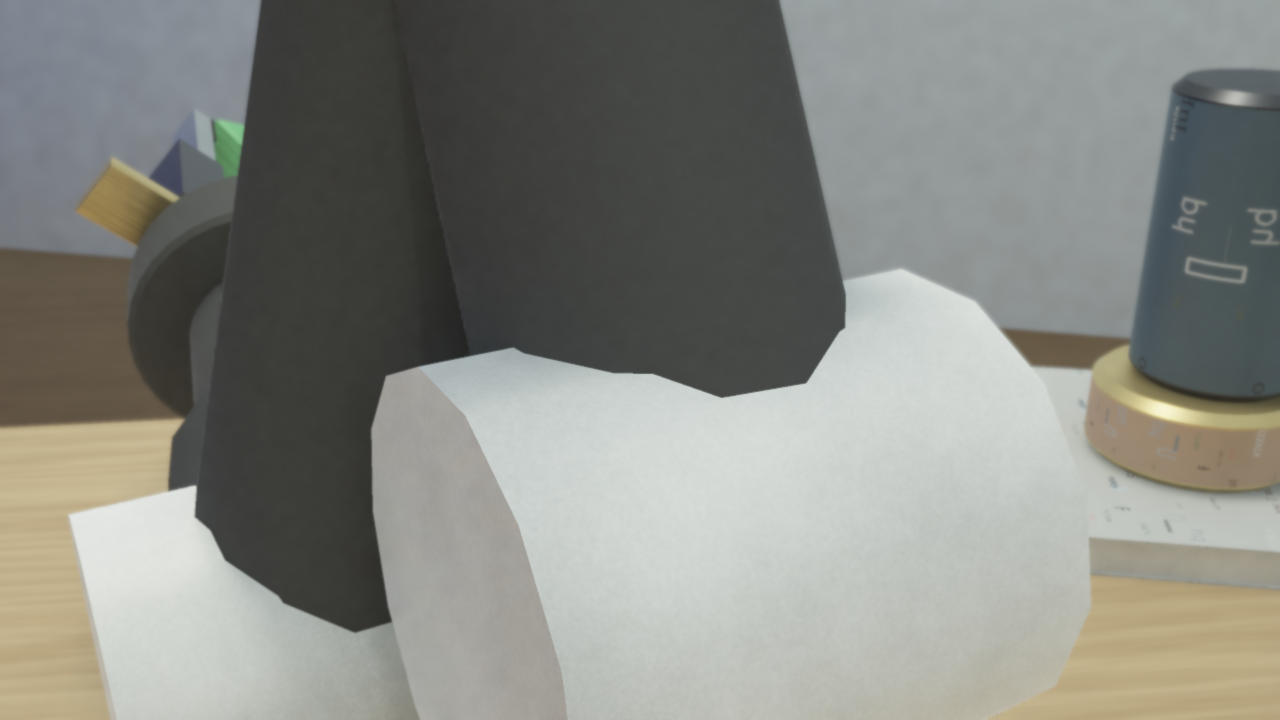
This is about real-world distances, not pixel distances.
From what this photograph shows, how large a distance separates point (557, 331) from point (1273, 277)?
383 millimetres

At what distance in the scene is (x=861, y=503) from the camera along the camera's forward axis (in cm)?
17.4

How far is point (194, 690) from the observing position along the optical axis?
0.225 m

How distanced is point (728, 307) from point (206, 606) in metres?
0.120

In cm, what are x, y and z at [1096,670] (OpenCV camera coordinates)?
(15.5, 10.5, 41.7)

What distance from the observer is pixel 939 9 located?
92.30 inches

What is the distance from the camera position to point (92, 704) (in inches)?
15.86

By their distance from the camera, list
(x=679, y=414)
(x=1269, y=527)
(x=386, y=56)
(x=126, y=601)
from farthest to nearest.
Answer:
(x=1269, y=527)
(x=126, y=601)
(x=386, y=56)
(x=679, y=414)

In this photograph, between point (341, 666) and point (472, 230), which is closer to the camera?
point (472, 230)

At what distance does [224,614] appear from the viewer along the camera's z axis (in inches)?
9.07

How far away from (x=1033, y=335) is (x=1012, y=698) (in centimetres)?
243.1

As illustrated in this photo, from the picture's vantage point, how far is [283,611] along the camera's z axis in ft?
0.770

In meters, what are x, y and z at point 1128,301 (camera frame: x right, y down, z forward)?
(0.978, -0.117, 2.469)

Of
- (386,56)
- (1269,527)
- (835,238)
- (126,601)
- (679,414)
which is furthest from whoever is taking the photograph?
(835,238)

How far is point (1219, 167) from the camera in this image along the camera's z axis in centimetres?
46.0

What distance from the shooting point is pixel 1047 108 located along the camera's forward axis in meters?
2.366

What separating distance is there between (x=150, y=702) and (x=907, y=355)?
0.481ft

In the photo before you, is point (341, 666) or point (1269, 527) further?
point (1269, 527)

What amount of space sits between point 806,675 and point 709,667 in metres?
0.016

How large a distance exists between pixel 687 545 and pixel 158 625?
0.117m

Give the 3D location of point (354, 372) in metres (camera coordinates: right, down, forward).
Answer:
(-0.051, 0.002, 0.220)

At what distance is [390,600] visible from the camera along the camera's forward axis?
222 millimetres
